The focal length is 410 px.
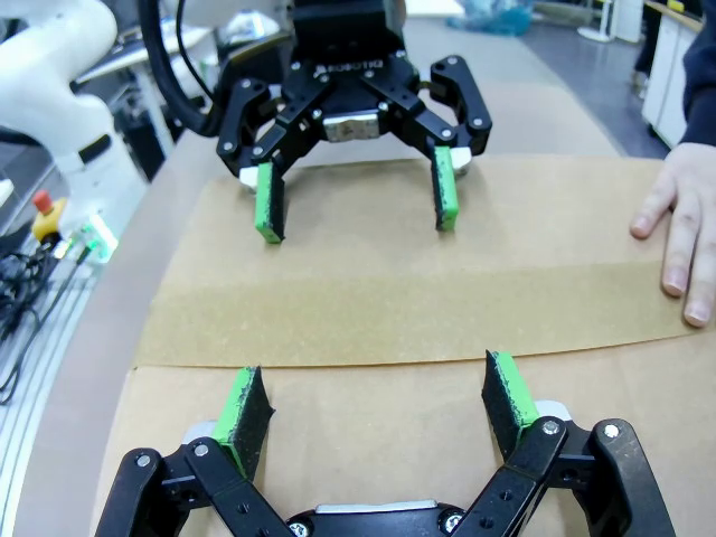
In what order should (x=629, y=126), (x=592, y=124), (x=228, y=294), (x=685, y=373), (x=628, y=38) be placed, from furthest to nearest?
(x=628, y=38)
(x=629, y=126)
(x=592, y=124)
(x=228, y=294)
(x=685, y=373)

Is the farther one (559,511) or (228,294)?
(228,294)

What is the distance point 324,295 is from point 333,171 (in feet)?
0.327

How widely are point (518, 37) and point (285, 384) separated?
13.487 feet

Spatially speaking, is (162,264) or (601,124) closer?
(162,264)

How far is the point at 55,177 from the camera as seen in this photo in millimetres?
2493

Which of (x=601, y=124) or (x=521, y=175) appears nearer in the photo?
(x=521, y=175)

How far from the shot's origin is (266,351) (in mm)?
167

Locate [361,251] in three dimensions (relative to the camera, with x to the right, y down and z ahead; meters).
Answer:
(0.002, -0.013, 0.201)

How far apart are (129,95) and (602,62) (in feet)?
11.978

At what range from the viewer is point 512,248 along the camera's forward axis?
0.639ft

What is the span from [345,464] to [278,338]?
65 mm

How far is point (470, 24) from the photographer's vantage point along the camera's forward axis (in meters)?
3.014

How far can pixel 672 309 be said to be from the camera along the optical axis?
0.523 feet

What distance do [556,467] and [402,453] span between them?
0.187 feet

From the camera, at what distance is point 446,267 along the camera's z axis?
0.191m

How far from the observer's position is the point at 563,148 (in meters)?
0.441

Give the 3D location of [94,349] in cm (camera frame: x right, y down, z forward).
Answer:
(-23.6, 6.5, 30.6)

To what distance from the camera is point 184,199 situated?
432 millimetres

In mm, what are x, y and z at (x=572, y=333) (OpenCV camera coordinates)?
(93, 25, 159)

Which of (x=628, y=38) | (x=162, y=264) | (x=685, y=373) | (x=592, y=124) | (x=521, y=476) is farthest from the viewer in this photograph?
(x=628, y=38)

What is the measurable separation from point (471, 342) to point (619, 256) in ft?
0.332

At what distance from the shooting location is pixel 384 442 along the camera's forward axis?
0.432 ft
